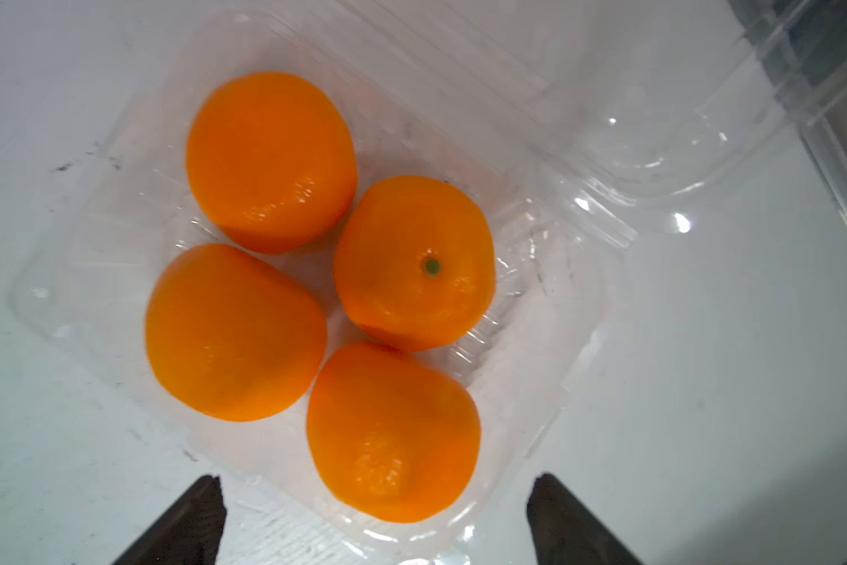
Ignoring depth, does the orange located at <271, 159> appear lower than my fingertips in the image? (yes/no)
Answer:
No.
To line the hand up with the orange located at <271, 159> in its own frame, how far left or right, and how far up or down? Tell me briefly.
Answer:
The gripper should go 4.4 cm left and 5.9 cm up.
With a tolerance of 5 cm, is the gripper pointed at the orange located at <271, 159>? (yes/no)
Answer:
No
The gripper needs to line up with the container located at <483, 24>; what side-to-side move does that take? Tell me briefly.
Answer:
My estimate is 5.8 cm right.
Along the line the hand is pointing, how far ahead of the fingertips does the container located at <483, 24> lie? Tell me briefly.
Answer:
Close to 18.7 cm.
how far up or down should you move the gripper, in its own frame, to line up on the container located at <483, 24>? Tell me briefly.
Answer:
It's 11.1 cm up in the gripper's frame.
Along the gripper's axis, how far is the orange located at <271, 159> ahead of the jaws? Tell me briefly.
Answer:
The orange located at <271, 159> is 9.4 cm ahead.
